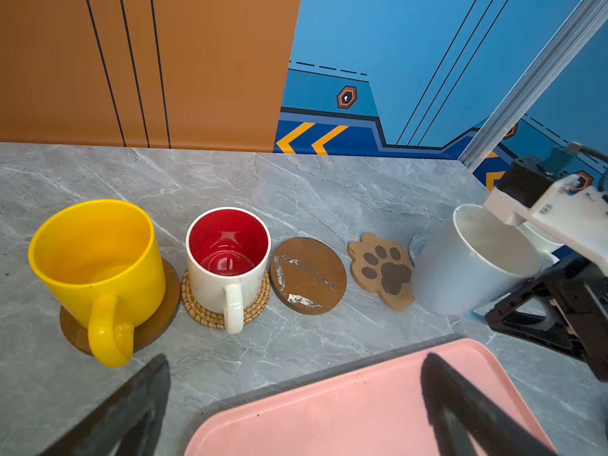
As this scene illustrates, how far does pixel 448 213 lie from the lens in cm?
55.3

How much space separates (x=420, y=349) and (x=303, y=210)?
25.5cm

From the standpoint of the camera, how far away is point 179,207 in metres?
0.375

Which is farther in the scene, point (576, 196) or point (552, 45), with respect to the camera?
point (552, 45)

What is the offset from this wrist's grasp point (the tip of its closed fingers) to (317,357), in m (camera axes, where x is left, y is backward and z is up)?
(-0.019, -0.204, -0.090)

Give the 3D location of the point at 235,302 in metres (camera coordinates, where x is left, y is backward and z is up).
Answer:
(0.064, -0.236, -0.064)

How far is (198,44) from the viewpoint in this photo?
377 millimetres

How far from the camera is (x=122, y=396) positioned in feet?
0.234

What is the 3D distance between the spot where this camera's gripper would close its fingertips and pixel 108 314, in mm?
163

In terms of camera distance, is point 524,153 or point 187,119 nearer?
point 187,119

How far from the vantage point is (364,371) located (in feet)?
0.958

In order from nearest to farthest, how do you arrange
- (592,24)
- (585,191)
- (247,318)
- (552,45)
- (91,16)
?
(585,191)
(247,318)
(91,16)
(592,24)
(552,45)

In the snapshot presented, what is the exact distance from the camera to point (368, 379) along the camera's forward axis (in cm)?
29.6

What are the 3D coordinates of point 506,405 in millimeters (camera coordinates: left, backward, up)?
(-245, -322, -201)

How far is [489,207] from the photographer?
0.748ft

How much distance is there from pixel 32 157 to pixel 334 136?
523 millimetres

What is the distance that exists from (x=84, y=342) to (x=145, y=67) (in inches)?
14.12

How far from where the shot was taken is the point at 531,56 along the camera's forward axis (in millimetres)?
589

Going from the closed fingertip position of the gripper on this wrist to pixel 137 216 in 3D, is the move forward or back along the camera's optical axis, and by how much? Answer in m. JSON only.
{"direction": "forward", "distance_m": 0.131}

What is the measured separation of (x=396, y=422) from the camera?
277 millimetres

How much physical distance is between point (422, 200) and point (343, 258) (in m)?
0.274

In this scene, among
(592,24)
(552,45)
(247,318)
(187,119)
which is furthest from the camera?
(552,45)

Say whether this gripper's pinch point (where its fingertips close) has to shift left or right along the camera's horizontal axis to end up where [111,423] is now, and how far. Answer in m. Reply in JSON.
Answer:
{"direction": "left", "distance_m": 0.045}

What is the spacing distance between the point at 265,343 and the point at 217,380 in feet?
0.191

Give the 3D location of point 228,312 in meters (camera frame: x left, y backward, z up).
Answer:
(0.070, -0.234, -0.072)

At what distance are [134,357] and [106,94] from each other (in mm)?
368

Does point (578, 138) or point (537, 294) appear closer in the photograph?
point (537, 294)
